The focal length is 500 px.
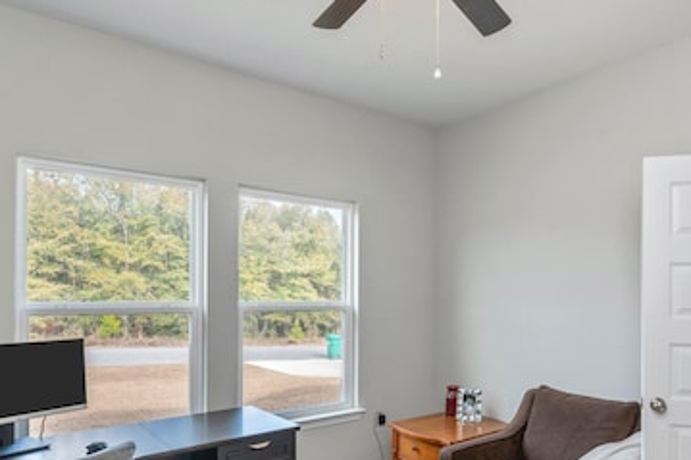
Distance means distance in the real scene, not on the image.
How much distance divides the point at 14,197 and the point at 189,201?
859mm

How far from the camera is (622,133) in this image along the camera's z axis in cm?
297

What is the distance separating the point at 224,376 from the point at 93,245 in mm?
1039

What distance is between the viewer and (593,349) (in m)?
2.95

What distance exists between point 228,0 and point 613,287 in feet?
8.58

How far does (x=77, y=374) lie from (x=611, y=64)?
3.41 m

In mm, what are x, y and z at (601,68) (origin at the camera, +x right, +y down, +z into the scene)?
(1606, -985, 3121)

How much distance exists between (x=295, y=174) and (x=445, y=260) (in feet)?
4.67

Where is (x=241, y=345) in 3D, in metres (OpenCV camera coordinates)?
(-0.65, 0.76, 3.23)

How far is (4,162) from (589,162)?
10.6 ft

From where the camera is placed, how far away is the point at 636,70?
295 cm

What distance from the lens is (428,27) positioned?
2.76m

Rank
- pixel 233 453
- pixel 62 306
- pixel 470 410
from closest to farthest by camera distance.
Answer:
pixel 233 453 → pixel 62 306 → pixel 470 410

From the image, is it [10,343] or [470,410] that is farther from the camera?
[470,410]

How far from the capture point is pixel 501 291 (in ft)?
11.8

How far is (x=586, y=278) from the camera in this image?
120 inches

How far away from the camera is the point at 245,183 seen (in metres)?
3.36

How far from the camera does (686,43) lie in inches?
108

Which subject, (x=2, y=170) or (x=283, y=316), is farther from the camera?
(x=283, y=316)

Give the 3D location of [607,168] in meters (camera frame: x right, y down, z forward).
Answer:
(1.64, -0.37, 3.03)

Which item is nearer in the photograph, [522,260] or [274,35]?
[274,35]

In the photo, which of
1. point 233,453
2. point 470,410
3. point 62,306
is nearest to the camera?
point 233,453

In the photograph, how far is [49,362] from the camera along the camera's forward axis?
7.88ft
